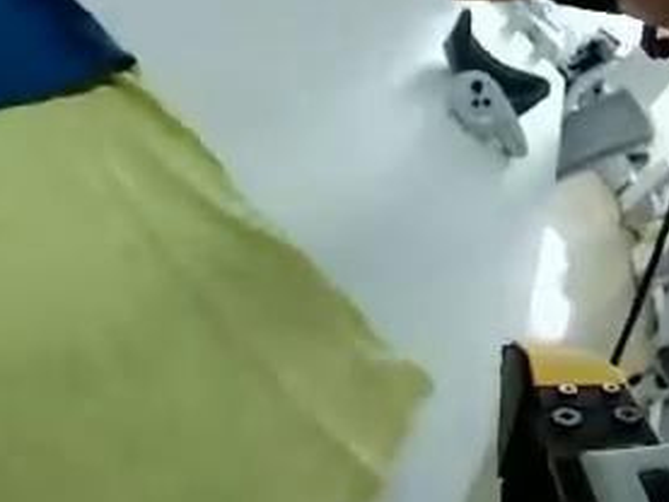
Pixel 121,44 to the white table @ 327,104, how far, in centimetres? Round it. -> About 17 cm
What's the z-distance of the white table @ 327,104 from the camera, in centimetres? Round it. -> About 38 cm
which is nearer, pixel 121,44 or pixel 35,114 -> Pixel 35,114
